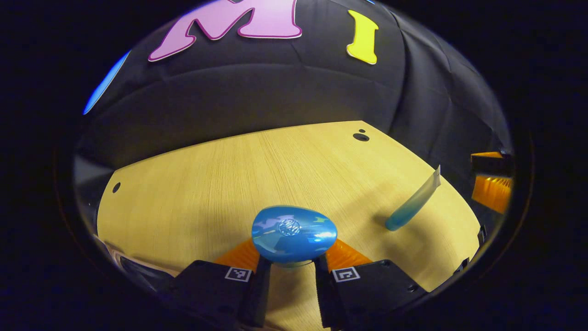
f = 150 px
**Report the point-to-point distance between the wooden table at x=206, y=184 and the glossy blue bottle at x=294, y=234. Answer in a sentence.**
The straight-line distance between the wooden table at x=206, y=184 and the glossy blue bottle at x=294, y=234 is 25.0cm.

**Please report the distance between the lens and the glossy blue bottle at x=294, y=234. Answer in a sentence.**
The estimated depth of the glossy blue bottle at x=294, y=234 from the camera is 8.5cm.

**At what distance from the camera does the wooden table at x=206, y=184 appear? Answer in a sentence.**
The distance from the camera to the wooden table at x=206, y=184 is 25.9cm.

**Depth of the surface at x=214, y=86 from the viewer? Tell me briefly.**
The camera is separated from the surface at x=214, y=86 by 25.9cm.

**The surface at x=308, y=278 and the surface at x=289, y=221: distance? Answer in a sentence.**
The vector from the surface at x=308, y=278 to the surface at x=289, y=221 has a length of 13.0cm.

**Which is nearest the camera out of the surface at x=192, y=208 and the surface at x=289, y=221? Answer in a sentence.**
Out of the surface at x=192, y=208 and the surface at x=289, y=221, closest to the camera is the surface at x=289, y=221.

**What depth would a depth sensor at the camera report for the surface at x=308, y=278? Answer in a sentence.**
The distance between the lens and the surface at x=308, y=278 is 13.8cm.

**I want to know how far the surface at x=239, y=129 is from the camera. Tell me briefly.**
The camera depth at the surface at x=239, y=129 is 38.9cm.

